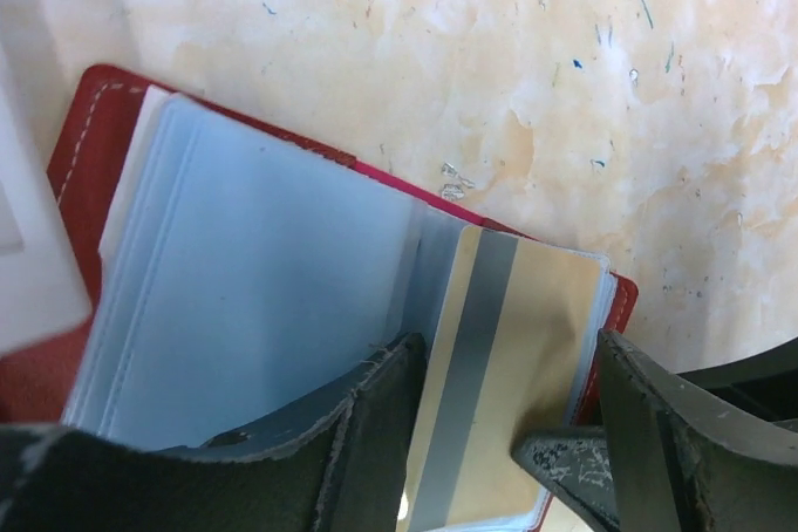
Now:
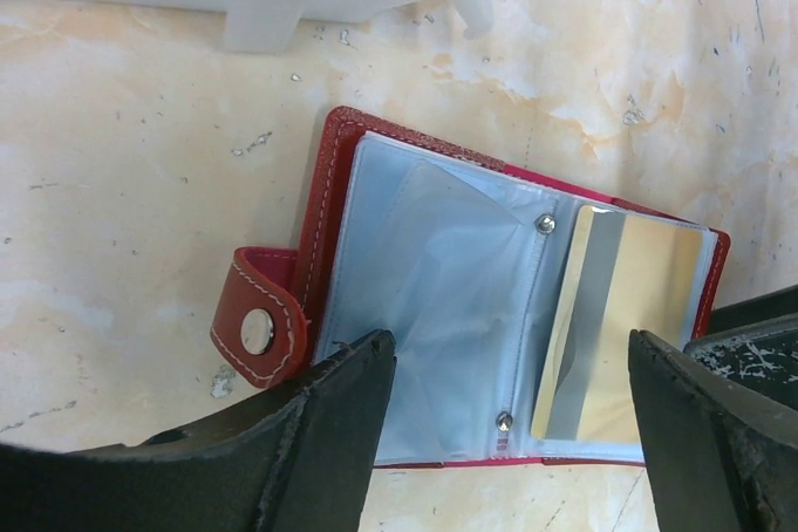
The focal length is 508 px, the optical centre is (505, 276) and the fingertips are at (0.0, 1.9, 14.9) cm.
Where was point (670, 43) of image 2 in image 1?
[499, 75]
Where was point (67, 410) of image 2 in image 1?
out of view
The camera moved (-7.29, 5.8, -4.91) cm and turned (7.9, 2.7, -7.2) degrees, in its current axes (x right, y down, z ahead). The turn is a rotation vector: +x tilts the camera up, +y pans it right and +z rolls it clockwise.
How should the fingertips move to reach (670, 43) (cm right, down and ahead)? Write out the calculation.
Match in image 1: (499, 75)
Lens distortion: small
Without the rotation = (499, 75) rotated by (-7.9, -2.7, 7.2) degrees = (496, 151)
Disparity in x = 496 − 670 = -174 px
Pixels from centre = 496 − 505 = -9 px
Depth = (focal length × move right − pixels from centre × move ahead) ÷ disparity = (508 × (-7.29) − (-9) × (-4.91)) ÷ (-174) = (-3703.32 − 44.19) ÷ (-174) = -3747.51 ÷ (-174) = 21.5 cm
Right of the camera = (x − centre x) × depth ÷ focal length = (670 − 505) × 21.5 ÷ 508 = 7.0 cm
Down from the camera = (y − centre y) × depth ÷ focal length = (43 − 276) × 21.5 ÷ 508 = -9.9 cm
From the fingertips = (right, down, depth) − fingertips = (7.0, -9.9, 21.5) − (0.0, 1.9, 14.9) = (7.0, -11.8, 6.6) cm
Between the fingers? no
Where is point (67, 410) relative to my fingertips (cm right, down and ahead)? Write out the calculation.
Match in image 1: out of view, so can't triangulate
Depth ≈ 11.9 cm
Right of the camera ≈ -10.4 cm
Down from the camera ≈ 3.2 cm
From the fingertips = (right, down, depth) − fingertips = (-10.4, 3.2, 11.9) − (0.0, 1.9, 14.9) = (-10.4, 1.3, -3.0) cm
Between the fingers? no
